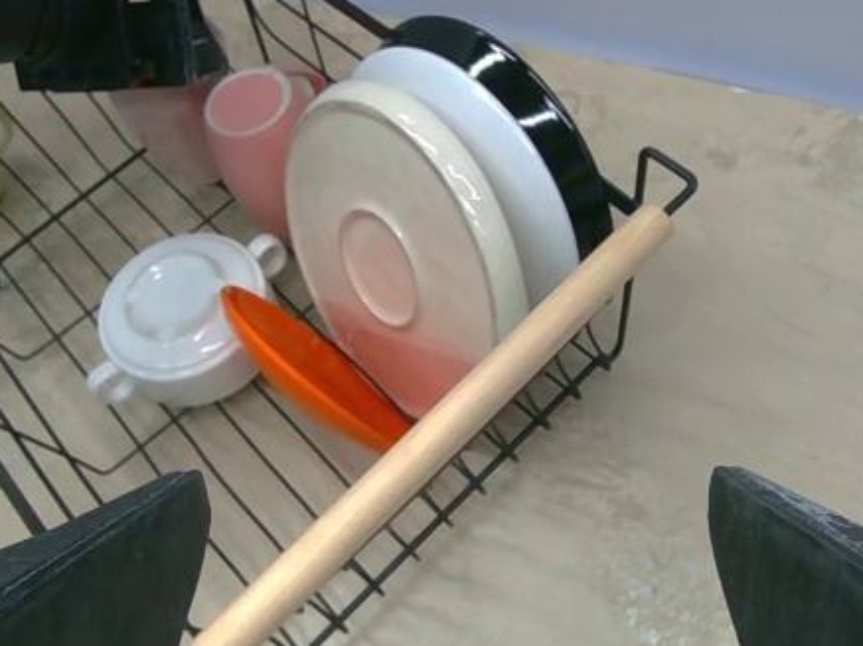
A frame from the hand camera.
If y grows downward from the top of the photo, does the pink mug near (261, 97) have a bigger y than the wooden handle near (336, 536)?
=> no
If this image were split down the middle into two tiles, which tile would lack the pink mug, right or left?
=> right
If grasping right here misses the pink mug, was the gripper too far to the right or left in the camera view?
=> right
